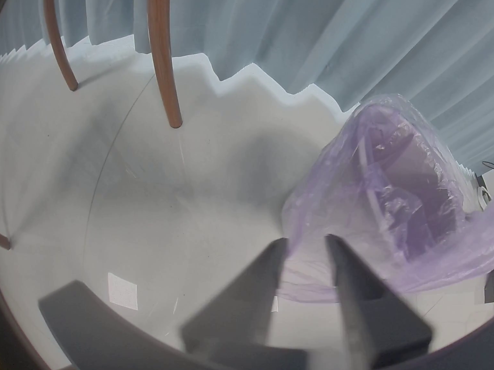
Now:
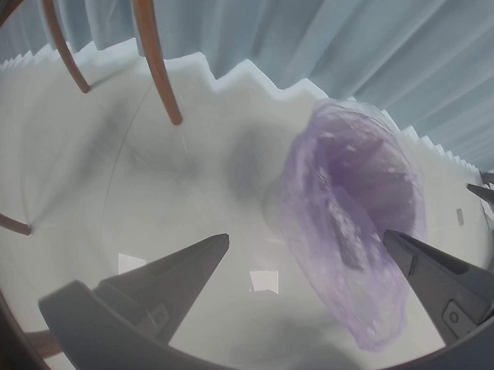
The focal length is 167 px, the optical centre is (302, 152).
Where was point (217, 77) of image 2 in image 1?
[221, 78]
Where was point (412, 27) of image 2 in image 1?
[424, 29]
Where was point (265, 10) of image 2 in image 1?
[275, 9]
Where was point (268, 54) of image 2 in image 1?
[277, 57]
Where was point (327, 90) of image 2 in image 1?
[335, 95]
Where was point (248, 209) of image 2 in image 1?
[261, 226]
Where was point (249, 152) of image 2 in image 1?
[259, 160]
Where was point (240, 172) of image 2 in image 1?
[250, 182]
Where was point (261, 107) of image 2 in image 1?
[269, 112]
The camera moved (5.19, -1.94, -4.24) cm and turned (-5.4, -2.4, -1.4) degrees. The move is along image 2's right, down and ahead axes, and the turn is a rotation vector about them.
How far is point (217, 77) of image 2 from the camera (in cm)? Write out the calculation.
Same point in image 1: (221, 78)
Lens distortion: too large to triangulate
Depth: about 39.7 cm
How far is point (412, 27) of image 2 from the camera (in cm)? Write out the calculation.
Same point in image 1: (424, 29)
Lens distortion: too large to triangulate
Depth: about 28.5 cm
